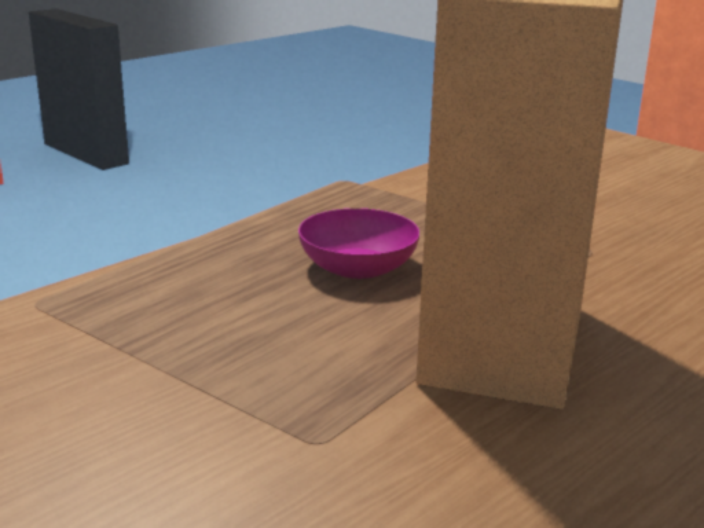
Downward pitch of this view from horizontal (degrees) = 24
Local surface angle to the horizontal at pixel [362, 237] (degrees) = 43
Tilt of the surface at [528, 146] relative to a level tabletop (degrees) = 90
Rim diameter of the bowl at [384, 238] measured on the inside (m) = 0.101
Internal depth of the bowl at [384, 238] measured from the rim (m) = 0.030
